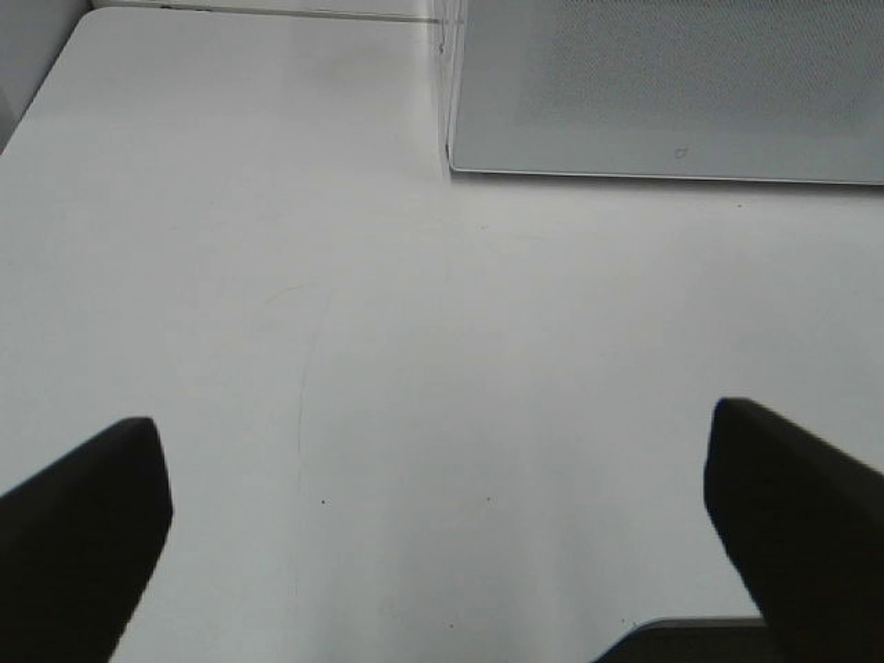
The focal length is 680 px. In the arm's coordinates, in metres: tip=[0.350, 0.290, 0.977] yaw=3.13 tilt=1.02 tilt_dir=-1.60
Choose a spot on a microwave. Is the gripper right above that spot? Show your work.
Microwave: at (618, 89)
Spot straight below the gripper: below the picture
Error right in the picture ≈ 0.137 m
Error up in the picture ≈ 0.367 m
Picture right, in the arm's axes = (cos(yaw), sin(yaw)) = (cos(3.13), sin(3.13)) = (-1.000, 0.012)
Picture up, in the arm's axes = (-sin(yaw), cos(yaw)) = (-0.012, -1.000)
Move = error right × picture right + error up × picture up = 0.137 × (-1.000, 0.012) + 0.367 × (-0.012, -1.000) = (-0.141, -0.365) m
New position = tip + move = (0.350, 0.290) + (-0.141, -0.365) = (0.209, -0.075) m
Distance to move = √((-0.141)² + (-0.365)²) = 0.391 m
Lined up (within 0.02 m)? 0.391 ≥ 0.02, so no
